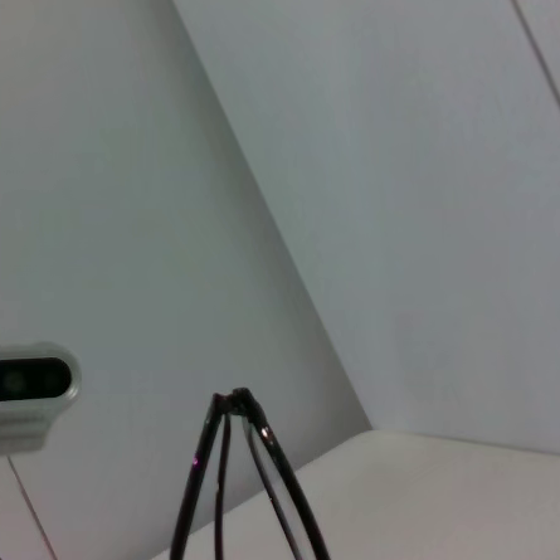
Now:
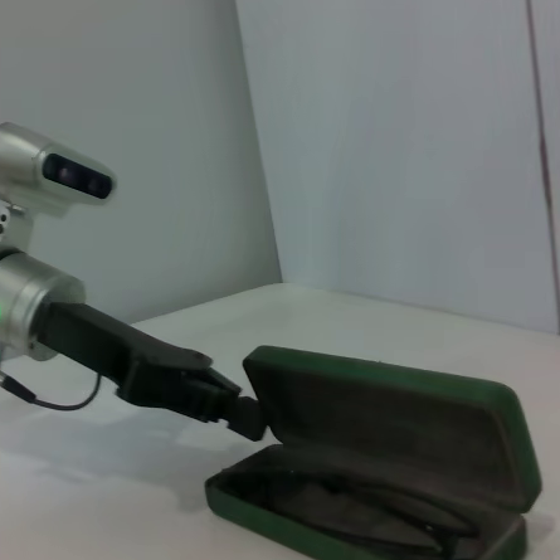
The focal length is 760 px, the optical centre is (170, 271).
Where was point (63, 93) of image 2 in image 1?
[104, 293]
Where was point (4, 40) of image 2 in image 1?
[33, 259]
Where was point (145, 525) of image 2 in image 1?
out of view
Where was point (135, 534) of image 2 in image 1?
out of view
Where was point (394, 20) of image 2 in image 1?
[437, 146]
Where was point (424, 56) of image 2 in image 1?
[483, 179]
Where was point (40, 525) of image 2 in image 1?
out of view
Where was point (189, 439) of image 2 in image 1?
out of view
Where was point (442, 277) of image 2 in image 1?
out of view
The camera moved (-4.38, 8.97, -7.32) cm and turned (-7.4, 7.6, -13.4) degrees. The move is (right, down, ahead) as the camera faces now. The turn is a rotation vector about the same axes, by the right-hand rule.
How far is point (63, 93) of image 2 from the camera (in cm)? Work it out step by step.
Same point in image 1: (104, 293)
Lens distortion: small
Corrected for the turn = (104, 293) rotated by (7.4, -7.6, 13.4) degrees = (9, 166)
Parallax in y = 166 - 93 = 73 px
Pixels from centre = 166 - 271 = -105 px
Depth = (focal length * move down - pixels from centre * move ahead) / parallax = (760 * 8.97 - (-105) * (-7.32)) / 73 = (6817.2 - 768.6) / 73 = 6048.6 / 73 = 82.9 cm
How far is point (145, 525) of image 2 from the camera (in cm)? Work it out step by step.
Same point in image 1: out of view, so can't triangulate
Estimated depth: about 45.7 cm
